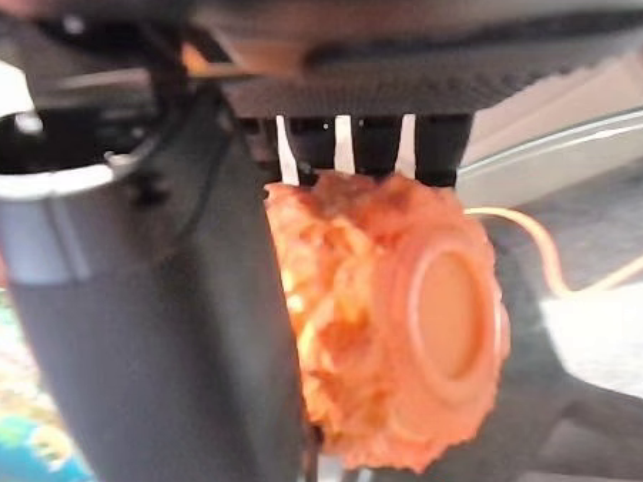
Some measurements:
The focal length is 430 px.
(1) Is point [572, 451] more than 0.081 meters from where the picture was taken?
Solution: Yep.
